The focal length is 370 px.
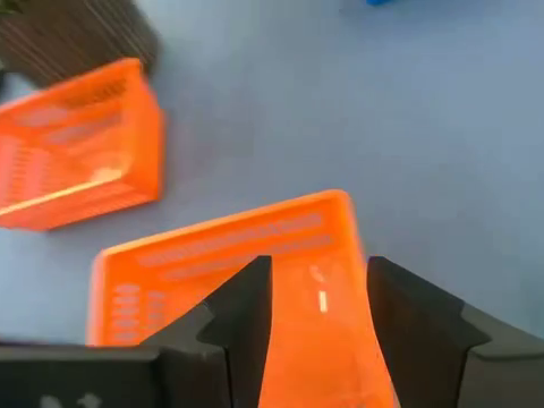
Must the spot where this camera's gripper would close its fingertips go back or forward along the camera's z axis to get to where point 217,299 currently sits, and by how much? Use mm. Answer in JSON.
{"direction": "back", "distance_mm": 33}

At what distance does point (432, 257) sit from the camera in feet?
0.75

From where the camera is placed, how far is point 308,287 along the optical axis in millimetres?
246

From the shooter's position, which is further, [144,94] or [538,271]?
[144,94]

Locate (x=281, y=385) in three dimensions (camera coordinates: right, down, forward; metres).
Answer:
(0.006, 0.113, 0.226)

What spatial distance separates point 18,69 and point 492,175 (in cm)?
37.9

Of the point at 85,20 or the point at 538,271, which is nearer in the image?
the point at 538,271

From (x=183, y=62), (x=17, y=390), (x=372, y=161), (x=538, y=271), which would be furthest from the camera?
(x=183, y=62)

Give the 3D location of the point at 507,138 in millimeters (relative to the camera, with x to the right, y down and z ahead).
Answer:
(162, -45, 244)

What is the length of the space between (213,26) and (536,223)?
0.34 m

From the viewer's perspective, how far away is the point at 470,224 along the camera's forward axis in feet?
0.75

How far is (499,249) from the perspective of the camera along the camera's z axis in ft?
0.72

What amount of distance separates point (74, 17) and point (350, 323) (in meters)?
0.30

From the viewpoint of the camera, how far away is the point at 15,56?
0.30 meters

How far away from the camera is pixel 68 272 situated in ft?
1.03

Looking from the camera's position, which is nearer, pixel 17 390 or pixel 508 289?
pixel 17 390

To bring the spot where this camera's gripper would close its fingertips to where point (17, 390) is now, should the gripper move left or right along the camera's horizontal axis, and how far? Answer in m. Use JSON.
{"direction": "left", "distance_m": 0.040}

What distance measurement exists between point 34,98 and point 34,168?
0.06 m

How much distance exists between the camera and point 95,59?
322 mm

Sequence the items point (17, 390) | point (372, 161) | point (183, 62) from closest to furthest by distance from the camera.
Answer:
point (17, 390) < point (372, 161) < point (183, 62)

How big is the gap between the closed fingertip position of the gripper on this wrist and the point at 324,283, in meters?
0.14

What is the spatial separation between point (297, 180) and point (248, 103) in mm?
93

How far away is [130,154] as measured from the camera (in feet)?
0.89

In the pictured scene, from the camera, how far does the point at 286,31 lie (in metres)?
0.35

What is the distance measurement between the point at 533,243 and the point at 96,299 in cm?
26.8

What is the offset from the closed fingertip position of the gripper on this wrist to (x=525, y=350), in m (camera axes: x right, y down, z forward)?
(0.023, 0.002, -0.056)

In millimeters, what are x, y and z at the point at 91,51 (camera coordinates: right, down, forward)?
(-153, -129, 316)
